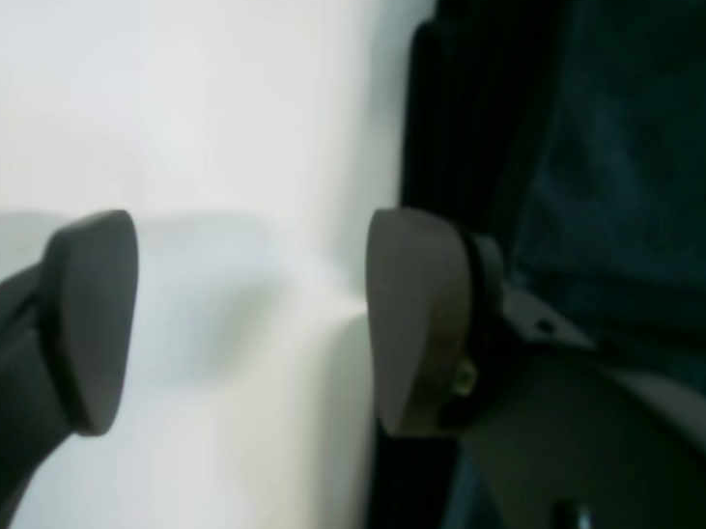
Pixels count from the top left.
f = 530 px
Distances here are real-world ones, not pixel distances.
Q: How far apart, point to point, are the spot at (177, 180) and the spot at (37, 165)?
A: 0.034 metres
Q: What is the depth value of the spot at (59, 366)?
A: 0.075 metres
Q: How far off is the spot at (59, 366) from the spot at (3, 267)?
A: 0.057 metres
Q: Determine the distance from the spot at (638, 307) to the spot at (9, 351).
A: 0.154 metres
